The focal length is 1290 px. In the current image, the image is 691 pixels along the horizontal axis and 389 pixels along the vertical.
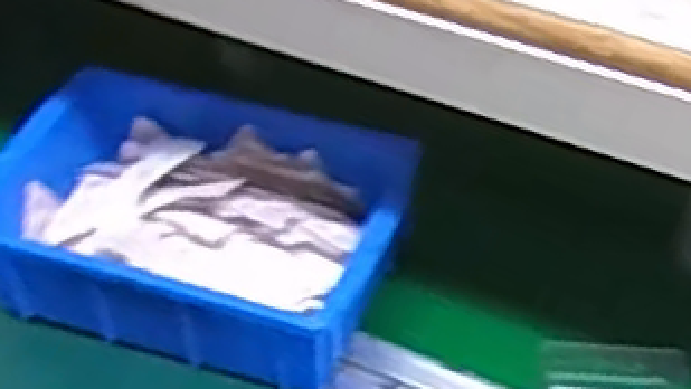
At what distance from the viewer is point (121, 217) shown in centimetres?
66.1

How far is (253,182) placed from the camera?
26.75 inches

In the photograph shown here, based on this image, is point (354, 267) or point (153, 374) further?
point (153, 374)

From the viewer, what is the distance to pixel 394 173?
0.659m

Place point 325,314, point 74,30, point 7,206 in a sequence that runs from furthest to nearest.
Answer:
1. point 74,30
2. point 7,206
3. point 325,314

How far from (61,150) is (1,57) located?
8.87 inches

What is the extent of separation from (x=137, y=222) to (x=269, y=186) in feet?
0.231

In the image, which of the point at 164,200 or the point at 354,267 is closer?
the point at 354,267

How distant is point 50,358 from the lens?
68.2cm

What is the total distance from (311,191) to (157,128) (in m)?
0.097

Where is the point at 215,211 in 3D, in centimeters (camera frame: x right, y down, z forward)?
(-6.4, 0.8, 64.1)

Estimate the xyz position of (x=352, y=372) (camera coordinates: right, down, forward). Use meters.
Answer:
(0.003, 0.088, 0.637)

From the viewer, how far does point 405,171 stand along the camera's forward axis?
2.156ft

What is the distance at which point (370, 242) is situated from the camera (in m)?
0.606

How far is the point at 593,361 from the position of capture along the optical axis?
2.038ft

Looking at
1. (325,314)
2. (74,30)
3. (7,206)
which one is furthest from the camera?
(74,30)

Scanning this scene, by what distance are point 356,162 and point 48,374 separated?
19.6 centimetres

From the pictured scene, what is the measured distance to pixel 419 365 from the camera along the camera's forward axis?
632 mm

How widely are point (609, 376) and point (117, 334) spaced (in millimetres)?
242

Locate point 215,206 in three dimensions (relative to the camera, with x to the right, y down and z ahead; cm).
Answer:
(-6.4, 0.6, 64.3)

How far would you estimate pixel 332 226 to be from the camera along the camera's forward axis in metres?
0.645

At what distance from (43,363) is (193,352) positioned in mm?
105
